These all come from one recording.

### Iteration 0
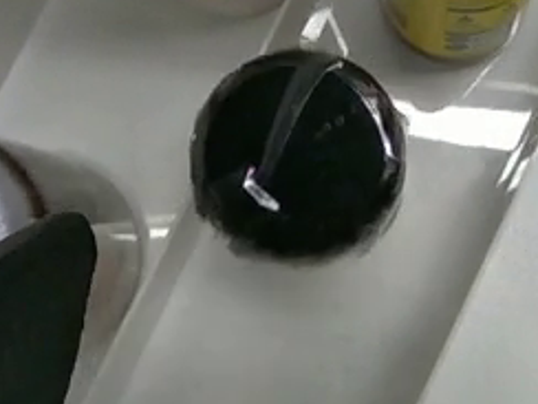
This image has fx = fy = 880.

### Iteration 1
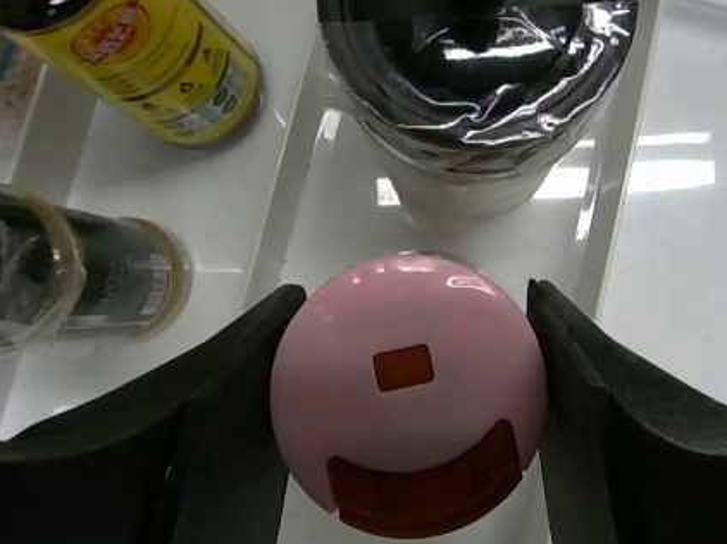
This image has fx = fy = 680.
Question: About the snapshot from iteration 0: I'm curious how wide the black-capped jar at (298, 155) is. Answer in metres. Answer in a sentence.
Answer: A grasp on the black-capped jar at (298, 155) requires a jaw opening of about 0.040 metres.

